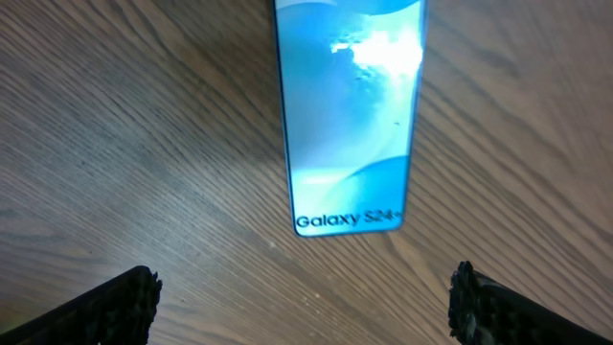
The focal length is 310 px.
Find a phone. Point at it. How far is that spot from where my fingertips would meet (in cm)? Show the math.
Where the fingertips would meet: at (304, 283), depth ≈ 9.5 cm
Phone: at (351, 41), depth ≈ 15.5 cm
Forward = object depth - fingertip depth = 15.5 - 9.5 = 6.0 cm
Right of the fingertips ≈ 2.3 cm
Down from the fingertips ≈ -10.0 cm
Distance = √(forward² + right² + down²) = √(6.0² + 2.3² + (-10.0)²) = 11.9 cm
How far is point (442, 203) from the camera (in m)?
0.217
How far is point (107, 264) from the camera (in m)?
0.224
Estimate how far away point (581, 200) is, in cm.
22.3
